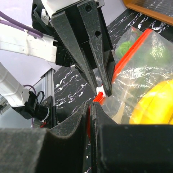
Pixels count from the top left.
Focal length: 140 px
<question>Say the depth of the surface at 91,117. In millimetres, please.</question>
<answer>99 mm.</answer>
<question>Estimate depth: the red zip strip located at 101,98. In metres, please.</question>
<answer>0.177 m.</answer>
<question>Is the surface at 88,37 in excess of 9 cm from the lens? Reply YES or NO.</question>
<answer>YES.</answer>
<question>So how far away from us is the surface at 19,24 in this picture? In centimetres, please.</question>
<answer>30.1 cm.</answer>
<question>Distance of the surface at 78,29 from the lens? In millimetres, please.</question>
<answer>198 mm.</answer>
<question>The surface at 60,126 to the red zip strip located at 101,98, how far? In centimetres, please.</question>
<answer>10.3 cm.</answer>
